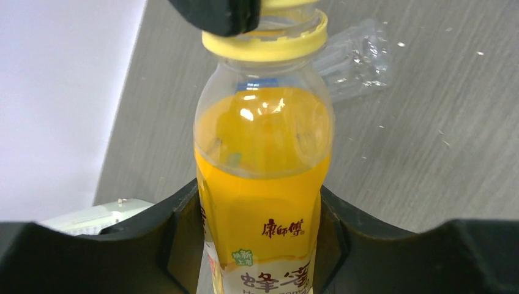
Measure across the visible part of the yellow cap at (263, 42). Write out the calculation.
Actual size ≈ 2.8 cm
Edges: (212, 52), (325, 31)
Size in pixels = √((325 − 212)² + (52 − 31)²) = 115 px
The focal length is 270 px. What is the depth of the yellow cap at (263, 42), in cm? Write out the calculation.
Depth = focal length × actual size ÷ size in pixels = 270 × 2.8 ÷ 115 = 6.6 cm
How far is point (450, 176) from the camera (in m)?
0.23
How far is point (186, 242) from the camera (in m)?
0.10
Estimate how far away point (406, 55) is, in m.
0.25
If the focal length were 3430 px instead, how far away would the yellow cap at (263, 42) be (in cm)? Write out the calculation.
Depth = focal length × actual size ÷ size in pixels = 3430 × 2.8 ÷ 115 = 83.5 cm
